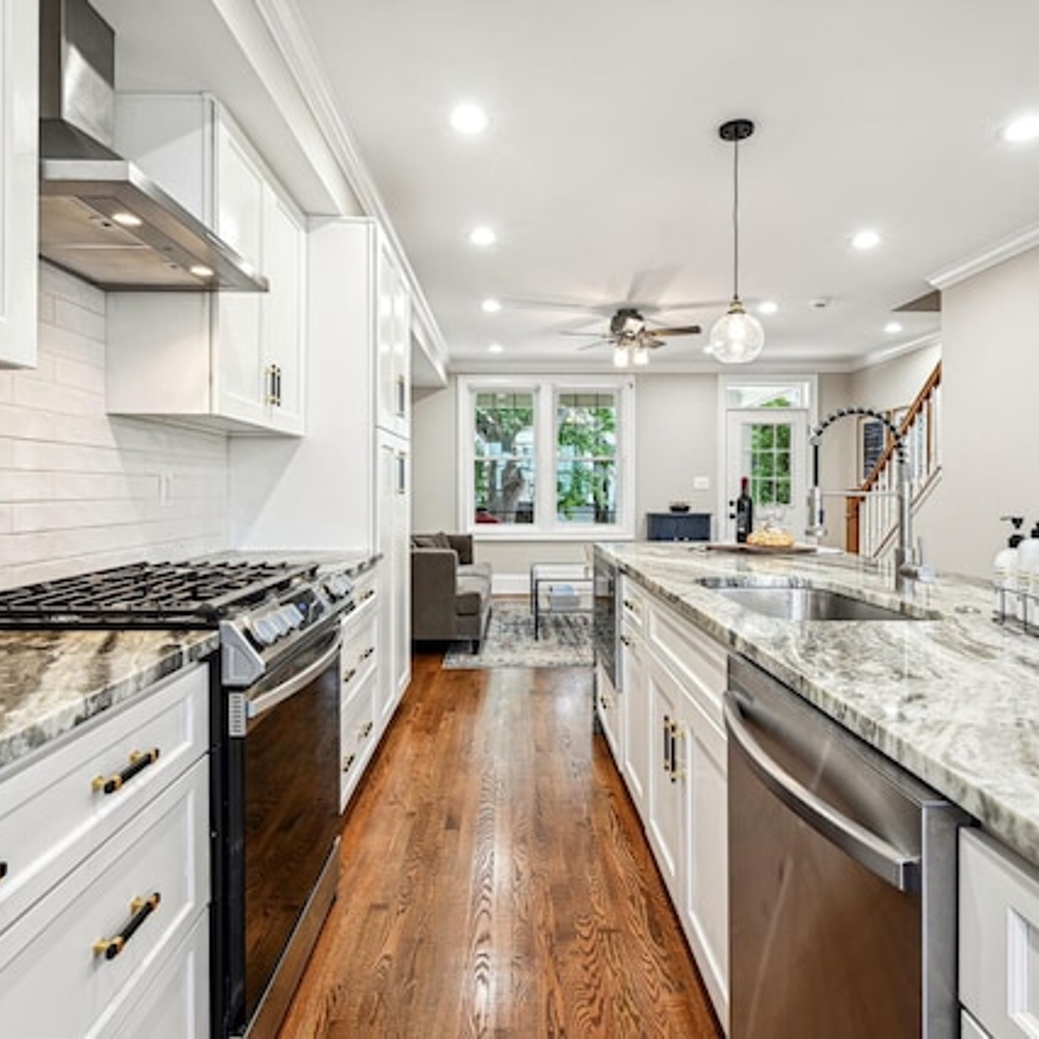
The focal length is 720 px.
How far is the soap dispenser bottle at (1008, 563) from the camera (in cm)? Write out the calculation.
Opposite edges: (1012, 516), (1002, 622)
Actual size ≈ 21.8 cm
Size in the image = sqrt((1012 - 1002)^2 + (622 - 516)^2) = 106 px
Distance = focal length * actual size / size in the image = 720 * 21.8 / 106 = 148.1 cm
